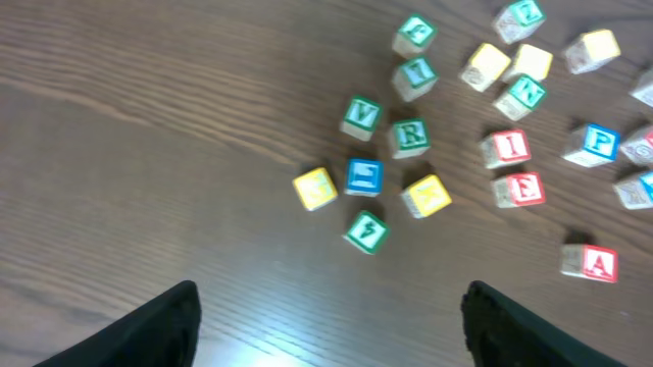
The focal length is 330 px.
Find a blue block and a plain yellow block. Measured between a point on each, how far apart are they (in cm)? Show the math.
Blue block: pixel (365, 169), depth: about 31.0 cm
Plain yellow block: pixel (313, 184), depth: about 30.7 cm
Offset in the image plane: about 5.0 cm
Depth offset = 31.0 - 30.7 = 0.3 cm
Total distance = sqrt(offset in the image plane^2 + depth offset^2) = sqrt(5.0^2 + 0.3^2) = 5.0 cm
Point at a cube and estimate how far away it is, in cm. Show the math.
Pixel: (593, 146)
Edges: (585, 166), (600, 127)
Span in the image = sqrt((600 - 585)^2 + (166 - 127)^2) = 42 px
True span: about 4.1 cm
Depth = focal length * true span / span in the image = 330 * 4.1 / 42 = 32.2 cm
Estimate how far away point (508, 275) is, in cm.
32.5
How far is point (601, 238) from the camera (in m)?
0.333
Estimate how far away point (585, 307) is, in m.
0.321
